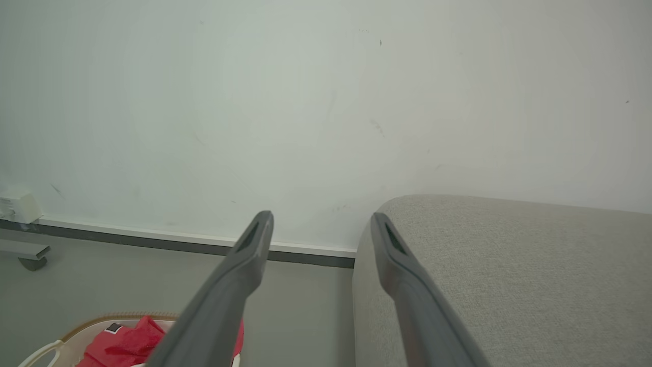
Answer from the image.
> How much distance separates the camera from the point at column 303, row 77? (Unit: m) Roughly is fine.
0.52 meters or so.
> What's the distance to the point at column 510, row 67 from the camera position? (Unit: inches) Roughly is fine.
The point at column 510, row 67 sits about 19 inches away.
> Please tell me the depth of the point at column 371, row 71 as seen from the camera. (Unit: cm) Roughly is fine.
Maybe 51 centimeters.
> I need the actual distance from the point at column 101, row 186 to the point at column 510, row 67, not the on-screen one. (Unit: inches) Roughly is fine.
My estimate is 42 inches.
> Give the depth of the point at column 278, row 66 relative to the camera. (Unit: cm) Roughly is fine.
Somewhere near 51 centimeters.
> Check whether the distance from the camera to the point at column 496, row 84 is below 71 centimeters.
Yes.
